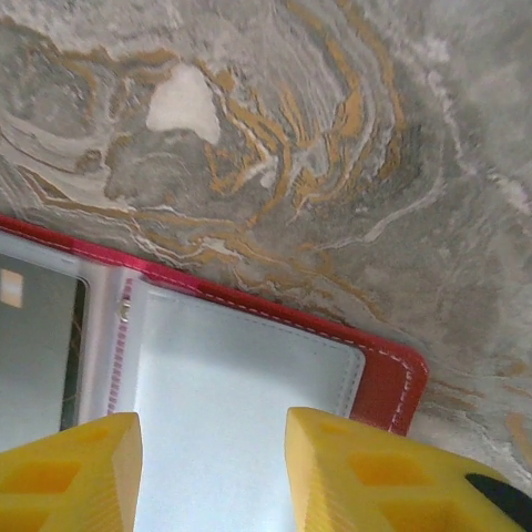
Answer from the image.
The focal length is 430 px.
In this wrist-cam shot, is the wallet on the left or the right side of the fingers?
left
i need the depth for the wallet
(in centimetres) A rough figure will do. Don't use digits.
thirteen centimetres
